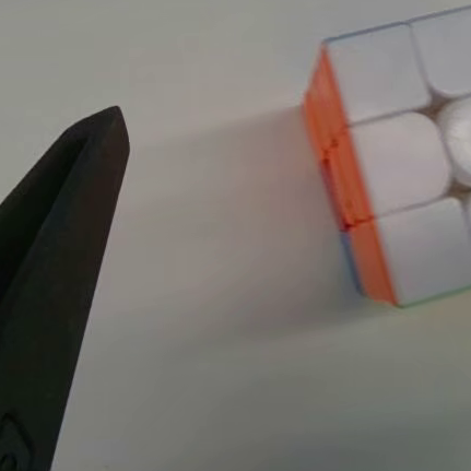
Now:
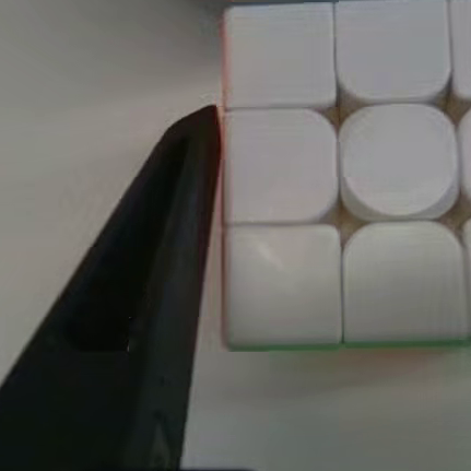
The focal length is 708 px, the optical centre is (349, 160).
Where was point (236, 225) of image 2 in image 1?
moved
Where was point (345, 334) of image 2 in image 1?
moved
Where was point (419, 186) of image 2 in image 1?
moved
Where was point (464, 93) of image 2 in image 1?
moved
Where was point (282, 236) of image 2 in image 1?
moved
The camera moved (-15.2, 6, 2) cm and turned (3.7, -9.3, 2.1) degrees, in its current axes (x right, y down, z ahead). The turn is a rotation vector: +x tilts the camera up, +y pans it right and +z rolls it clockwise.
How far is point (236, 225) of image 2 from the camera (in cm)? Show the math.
In image 1: it moved, so can't triangulate
Depth ≈ 11.3 cm
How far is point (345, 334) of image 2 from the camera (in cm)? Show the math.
In image 1: it moved, so can't triangulate
Depth ≈ 10.8 cm
